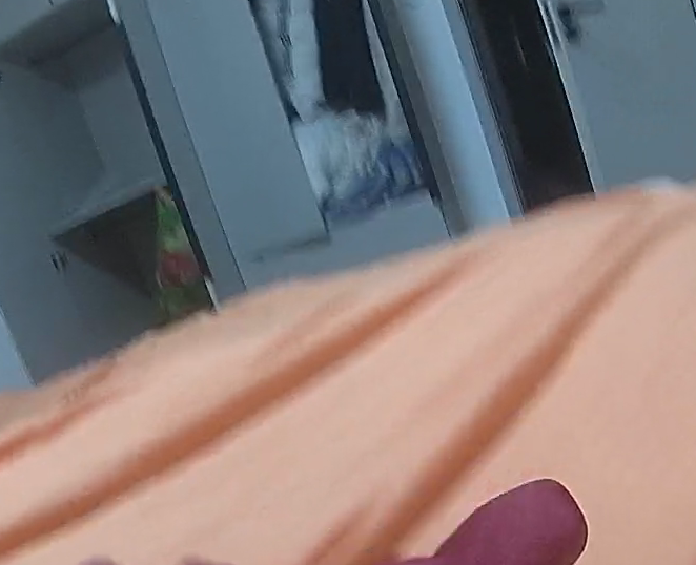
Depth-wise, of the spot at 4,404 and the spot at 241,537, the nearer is the spot at 241,537.
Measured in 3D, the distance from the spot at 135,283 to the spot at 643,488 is 12 ft.
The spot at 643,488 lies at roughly 1 ft from the camera.
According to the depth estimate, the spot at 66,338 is 11 ft from the camera.
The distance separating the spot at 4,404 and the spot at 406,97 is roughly 6 ft.
